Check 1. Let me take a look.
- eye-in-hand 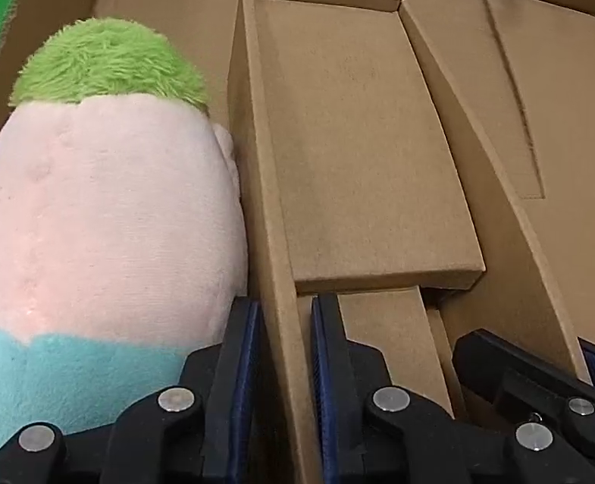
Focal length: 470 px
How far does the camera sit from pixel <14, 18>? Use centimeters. Approximately 14.2 cm.
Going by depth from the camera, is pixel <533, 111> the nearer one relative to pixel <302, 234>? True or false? False.
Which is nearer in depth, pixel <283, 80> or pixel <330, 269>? Pixel <330, 269>.
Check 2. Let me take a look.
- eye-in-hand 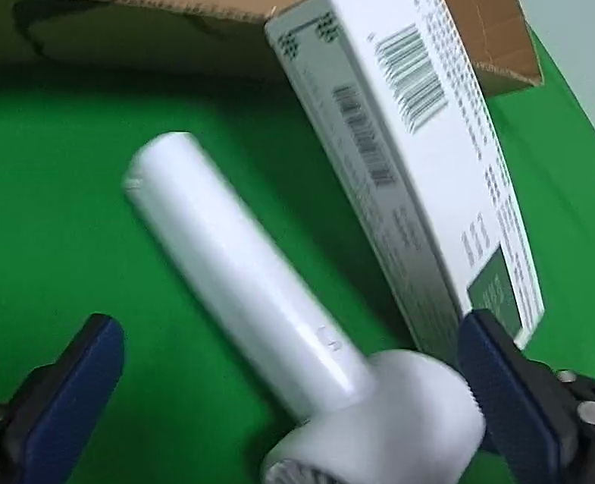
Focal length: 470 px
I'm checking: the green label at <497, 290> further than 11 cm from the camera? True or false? True.
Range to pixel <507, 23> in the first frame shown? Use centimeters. Approximately 25.5 cm.
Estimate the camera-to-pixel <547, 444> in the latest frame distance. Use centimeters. Approximately 6.6 cm.
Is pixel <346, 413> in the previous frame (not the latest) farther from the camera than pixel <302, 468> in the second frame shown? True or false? False.
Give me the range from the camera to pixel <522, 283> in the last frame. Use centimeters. Approximately 20.8 cm.
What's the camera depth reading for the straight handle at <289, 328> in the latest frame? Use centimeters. Approximately 15.5 cm.
